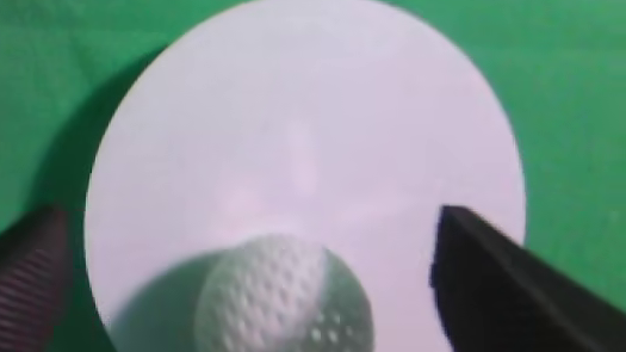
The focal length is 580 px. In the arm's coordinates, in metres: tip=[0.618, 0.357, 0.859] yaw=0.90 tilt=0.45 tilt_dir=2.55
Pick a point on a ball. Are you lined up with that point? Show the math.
Ball: pixel (284, 321)
Going straight down, the gripper lands at: (259, 220)
Gap right in the image: about 0.006 m
Gap up in the image: about -0.016 m
Image right, in the arm's axes = (cos(yaw), sin(yaw)) = (cos(0.90), sin(0.90)) = (0.622, 0.783)
Image up, in the arm's axes = (-sin(yaw), cos(yaw)) = (-0.783, 0.622)
Move = gap right * image right + gap up * image up = 0.006 * (0.622, 0.783) + (-0.016) * (-0.783, 0.622) = (0.016, -0.005) m
New position = tip + move = (0.618, 0.357) + (0.016, -0.005) = (0.634, 0.352) m
Distance to move = sqrt(0.016^2 + (-0.005)^2) = 0.017 m
Lined up (within 0.02 m)? 0.017 < 0.02, so yes
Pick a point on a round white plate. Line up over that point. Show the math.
Round white plate: pixel (316, 129)
Going straight down, the gripper lands at: (259, 220)
Gap right in the image: about 0.017 m
Gap up in the image: about 0.026 m
Image right, in the arm's axes = (cos(yaw), sin(yaw)) = (cos(0.90), sin(0.90)) = (0.622, 0.783)
Image up, in the arm's axes = (-sin(yaw), cos(yaw)) = (-0.783, 0.622)
Move = gap right * image right + gap up * image up = 0.017 * (0.622, 0.783) + 0.026 * (-0.783, 0.622) = (-0.010, 0.029) m
New position = tip + move = (0.618, 0.357) + (-0.010, 0.029) = (0.608, 0.386) m
Distance to move = sqrt((-0.010)^2 + 0.029^2) = 0.031 m
Lined up before moving (within 0.02 m)? 0.031 >= 0.02, so no
